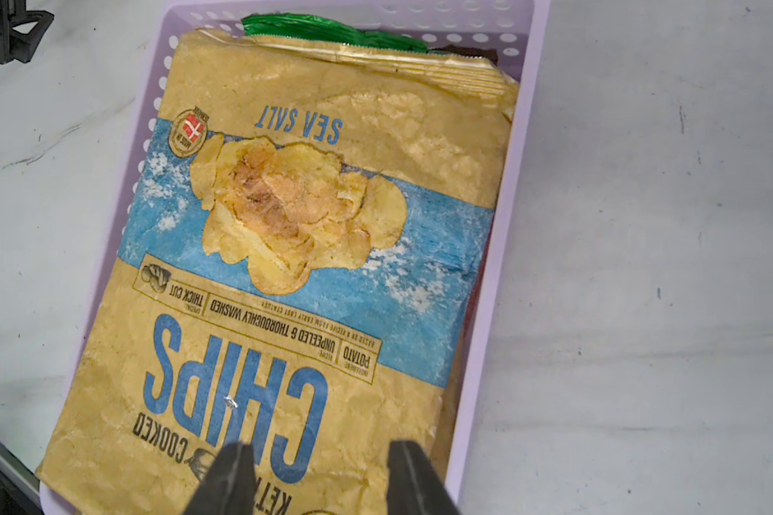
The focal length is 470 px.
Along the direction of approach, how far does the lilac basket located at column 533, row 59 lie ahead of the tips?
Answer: 15.0 centimeters
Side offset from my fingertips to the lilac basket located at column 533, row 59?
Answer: 9.4 centimeters right
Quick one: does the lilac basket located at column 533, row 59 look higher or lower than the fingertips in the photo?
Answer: higher
